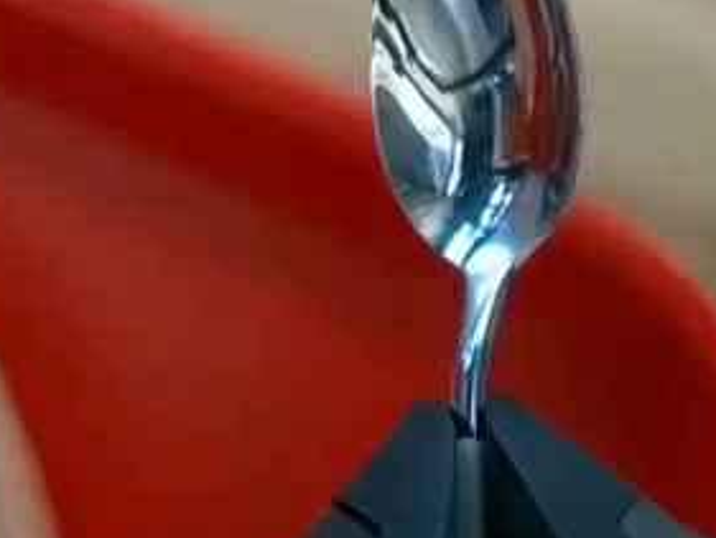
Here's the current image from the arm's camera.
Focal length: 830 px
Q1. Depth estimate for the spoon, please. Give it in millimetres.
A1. 112mm

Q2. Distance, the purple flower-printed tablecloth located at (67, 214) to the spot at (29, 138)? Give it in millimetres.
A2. No purple flower-printed tablecloth in view

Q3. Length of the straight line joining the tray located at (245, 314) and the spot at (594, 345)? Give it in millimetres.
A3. 72mm

